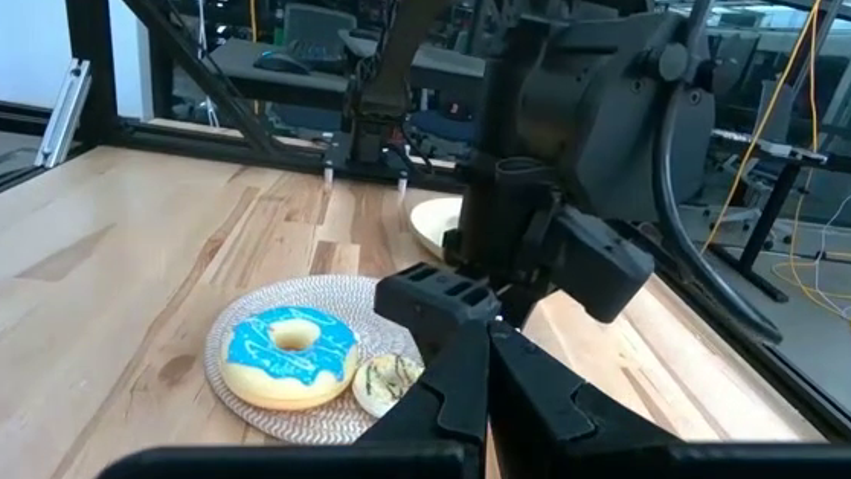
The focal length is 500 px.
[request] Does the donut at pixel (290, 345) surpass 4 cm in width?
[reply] Yep
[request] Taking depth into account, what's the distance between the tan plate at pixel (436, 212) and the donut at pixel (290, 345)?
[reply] About 33.8 cm.
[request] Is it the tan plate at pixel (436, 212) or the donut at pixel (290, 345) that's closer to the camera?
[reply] That's the donut.
